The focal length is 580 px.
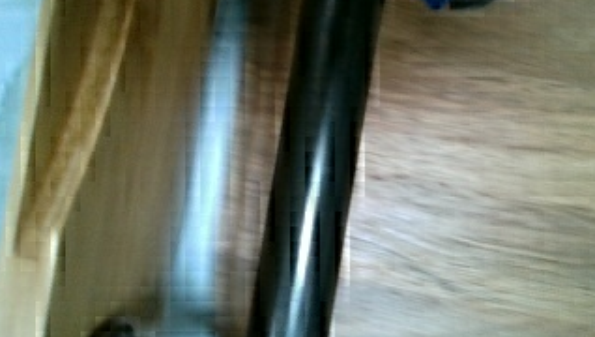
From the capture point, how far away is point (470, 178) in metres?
0.21

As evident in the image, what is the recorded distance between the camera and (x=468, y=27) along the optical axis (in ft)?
0.69

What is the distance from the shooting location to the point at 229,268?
219mm

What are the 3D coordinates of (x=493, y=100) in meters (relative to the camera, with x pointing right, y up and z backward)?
(0.073, 0.026, -0.211)

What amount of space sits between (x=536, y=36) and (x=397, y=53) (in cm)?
5.2

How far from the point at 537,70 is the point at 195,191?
0.14 metres

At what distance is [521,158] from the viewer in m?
0.21

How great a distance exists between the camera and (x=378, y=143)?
215 mm

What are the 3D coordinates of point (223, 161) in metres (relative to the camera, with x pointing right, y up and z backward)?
(-0.028, 0.003, -0.219)

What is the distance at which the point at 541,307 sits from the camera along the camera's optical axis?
21.1 centimetres

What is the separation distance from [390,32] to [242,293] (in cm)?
11.2

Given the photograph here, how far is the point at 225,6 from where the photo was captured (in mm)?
216

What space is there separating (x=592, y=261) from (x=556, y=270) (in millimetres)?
14

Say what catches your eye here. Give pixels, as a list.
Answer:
- bar (315, 160)

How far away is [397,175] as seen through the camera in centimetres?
21.5
